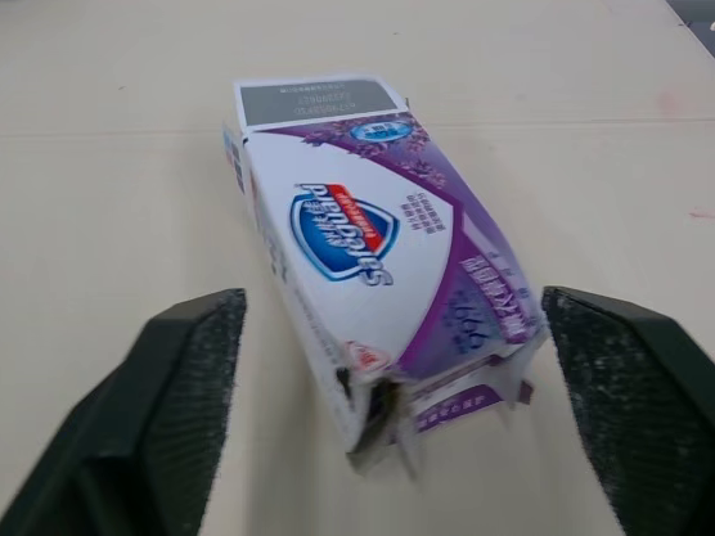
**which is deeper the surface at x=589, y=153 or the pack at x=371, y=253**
It would be the surface at x=589, y=153.

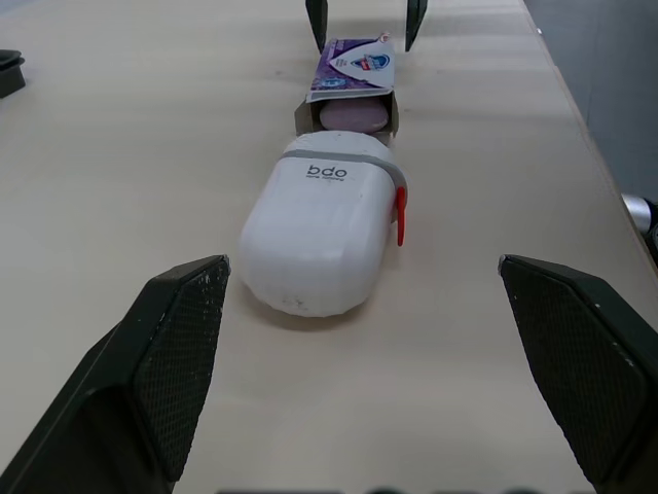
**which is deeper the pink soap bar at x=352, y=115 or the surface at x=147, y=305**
It would be the pink soap bar at x=352, y=115.

